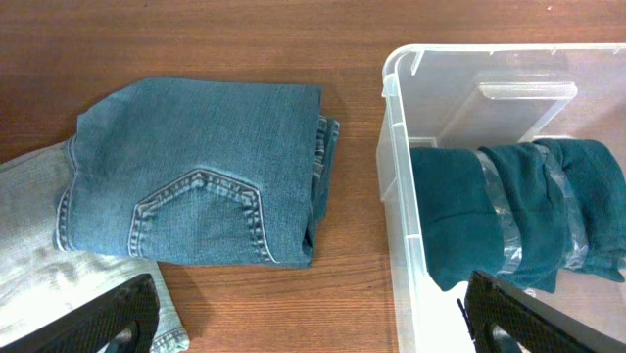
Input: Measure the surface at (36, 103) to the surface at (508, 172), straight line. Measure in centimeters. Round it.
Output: Roughly 54 cm
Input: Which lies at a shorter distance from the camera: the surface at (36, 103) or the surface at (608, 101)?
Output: The surface at (608, 101)
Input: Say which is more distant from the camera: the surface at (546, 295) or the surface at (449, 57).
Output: The surface at (546, 295)
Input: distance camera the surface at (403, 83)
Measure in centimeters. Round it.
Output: Roughly 28 cm
